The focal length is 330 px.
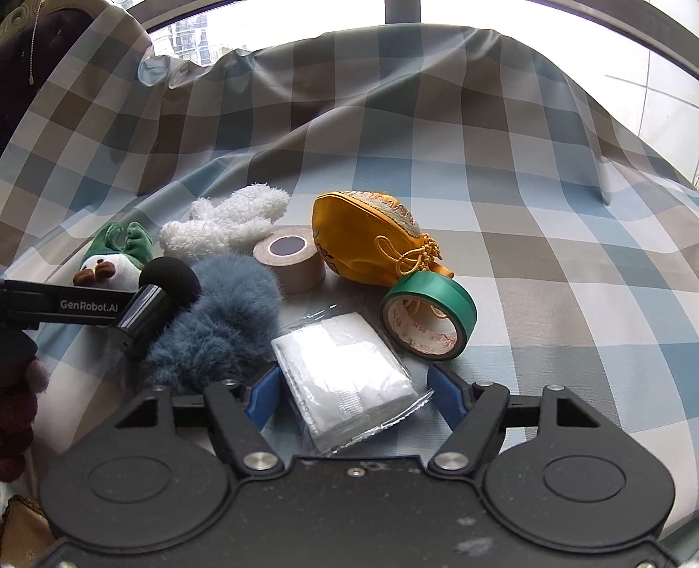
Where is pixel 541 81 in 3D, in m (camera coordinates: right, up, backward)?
(0.269, 0.303, -0.349)

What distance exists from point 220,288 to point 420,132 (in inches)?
12.32

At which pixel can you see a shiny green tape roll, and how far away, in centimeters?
(428, 321), 18.0 centimeters

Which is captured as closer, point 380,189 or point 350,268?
point 350,268

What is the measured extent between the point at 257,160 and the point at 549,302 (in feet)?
1.08

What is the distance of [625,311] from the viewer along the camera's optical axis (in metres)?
0.18

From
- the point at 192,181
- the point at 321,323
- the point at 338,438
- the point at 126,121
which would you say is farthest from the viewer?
the point at 126,121

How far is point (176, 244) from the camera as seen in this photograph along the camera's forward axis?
7.67 inches

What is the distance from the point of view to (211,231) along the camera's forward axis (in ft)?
0.67

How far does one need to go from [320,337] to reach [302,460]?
91 mm

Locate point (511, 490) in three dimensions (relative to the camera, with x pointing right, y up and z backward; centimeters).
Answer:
(2.9, -3.8, -4.8)

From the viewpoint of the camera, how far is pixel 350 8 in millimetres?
504

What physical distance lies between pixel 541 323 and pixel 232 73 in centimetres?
51.3

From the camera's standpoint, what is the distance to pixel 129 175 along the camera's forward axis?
40.7cm

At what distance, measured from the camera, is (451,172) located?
1.103ft

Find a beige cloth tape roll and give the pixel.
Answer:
(291, 258)

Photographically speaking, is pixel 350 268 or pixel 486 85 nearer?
pixel 350 268

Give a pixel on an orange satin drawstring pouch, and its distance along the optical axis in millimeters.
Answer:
(363, 232), 164 millimeters

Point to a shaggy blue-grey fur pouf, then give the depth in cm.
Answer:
(219, 315), 13.8 cm

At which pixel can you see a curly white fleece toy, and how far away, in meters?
(223, 223), 0.216 meters

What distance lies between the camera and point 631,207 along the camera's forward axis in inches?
11.24

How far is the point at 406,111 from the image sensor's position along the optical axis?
0.35 metres

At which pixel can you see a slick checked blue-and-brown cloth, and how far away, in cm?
(546,197), 31.3 cm
